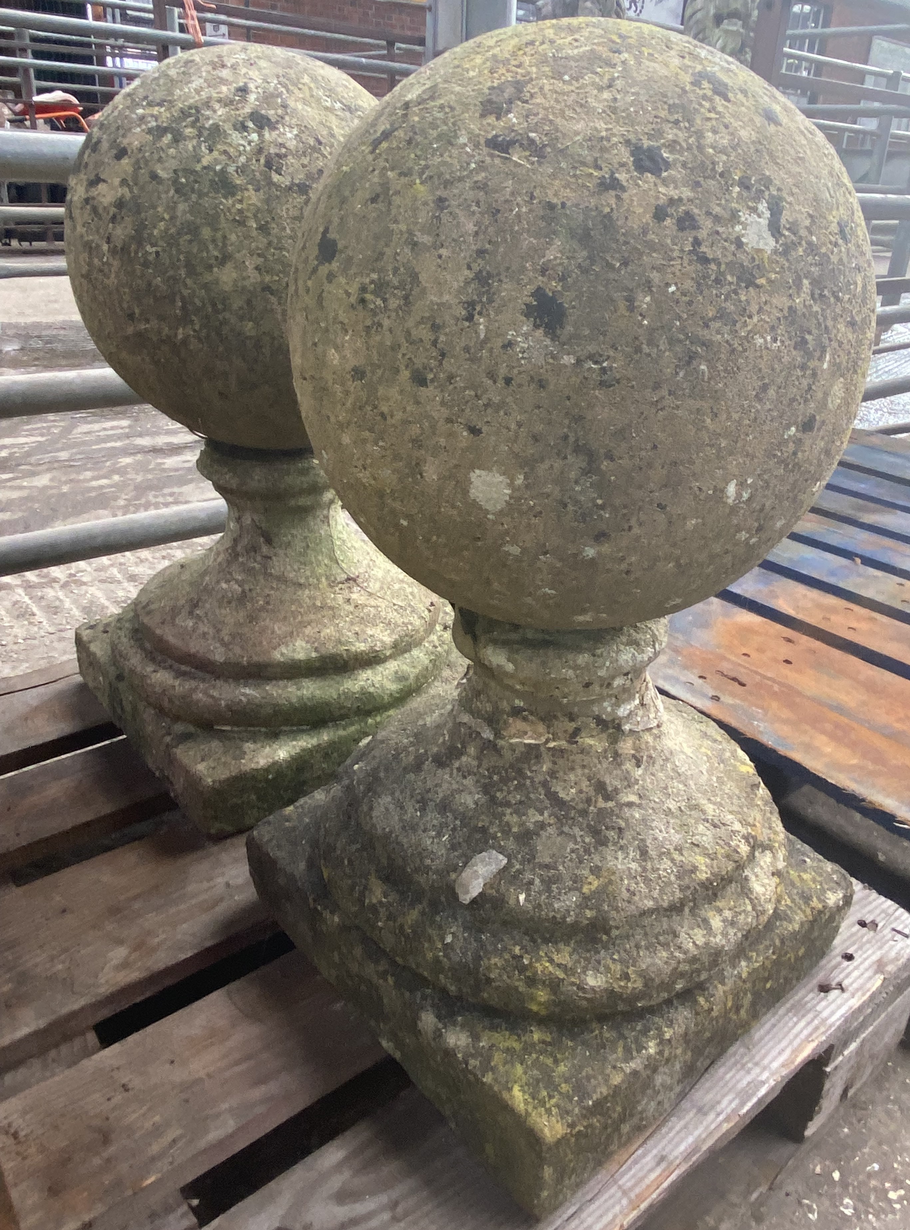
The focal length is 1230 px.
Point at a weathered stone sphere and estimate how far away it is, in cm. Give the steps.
Pixel: (583, 324)
Opposite edges: (504, 619), (657, 28)
Size in the image = sqrt((657 - 504)**2 + (619 - 28)**2) = 610 px
Real size ~ 34.8 cm
Depth = focal length * real size / size in the image = 1230 * 34.8 / 610 = 70.2 cm
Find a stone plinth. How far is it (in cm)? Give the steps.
Pixel: (264, 646)
Opposite edges: (172, 790), (346, 520)
Size in the image = sqrt((346 - 172)**2 + (790 - 520)**2) = 321 px
Real size ~ 29.2 cm
Depth = focal length * real size / size in the image = 1230 * 29.2 / 321 = 111.9 cm
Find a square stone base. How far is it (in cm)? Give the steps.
Pixel: (542, 1063)
Opposite edges: (287, 930), (729, 1043)
Size in the image = sqrt((729 - 287)**2 + (1043 - 930)**2) = 456 px
Real size ~ 31.3 cm
Depth = focal length * real size / size in the image = 1230 * 31.3 / 456 = 84.4 cm
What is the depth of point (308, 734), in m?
1.099
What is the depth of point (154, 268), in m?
0.951
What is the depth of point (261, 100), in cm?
94.3
